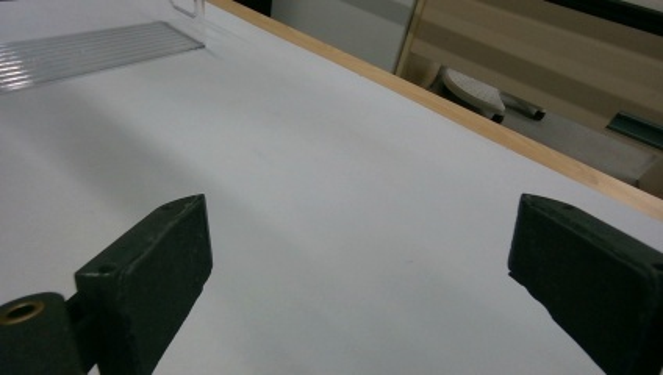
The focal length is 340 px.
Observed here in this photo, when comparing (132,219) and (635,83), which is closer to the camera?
(132,219)

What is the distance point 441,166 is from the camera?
0.329 meters

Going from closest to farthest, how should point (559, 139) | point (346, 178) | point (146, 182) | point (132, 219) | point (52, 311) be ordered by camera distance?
point (52, 311) → point (132, 219) → point (146, 182) → point (346, 178) → point (559, 139)

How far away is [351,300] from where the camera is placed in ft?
0.676

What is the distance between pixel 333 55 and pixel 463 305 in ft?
1.431

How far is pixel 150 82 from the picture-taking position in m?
0.346

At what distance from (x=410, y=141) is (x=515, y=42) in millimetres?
1150

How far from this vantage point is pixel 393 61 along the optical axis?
4.930 ft

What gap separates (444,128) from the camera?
0.385 metres

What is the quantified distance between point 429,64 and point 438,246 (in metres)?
1.719

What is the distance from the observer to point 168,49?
40.2 centimetres

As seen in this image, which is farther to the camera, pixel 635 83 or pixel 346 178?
pixel 635 83

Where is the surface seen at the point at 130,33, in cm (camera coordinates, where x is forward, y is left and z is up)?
(41.8, 24.8, 19.1)

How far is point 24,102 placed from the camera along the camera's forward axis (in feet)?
0.940

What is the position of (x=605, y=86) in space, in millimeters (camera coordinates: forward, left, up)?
(1121, -914, 334)

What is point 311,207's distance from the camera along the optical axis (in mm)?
258

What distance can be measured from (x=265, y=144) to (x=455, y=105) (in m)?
0.308

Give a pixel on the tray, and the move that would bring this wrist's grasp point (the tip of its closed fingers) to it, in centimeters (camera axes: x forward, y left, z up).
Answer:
[96, 52], offset (25.5, 26.5, 15.4)
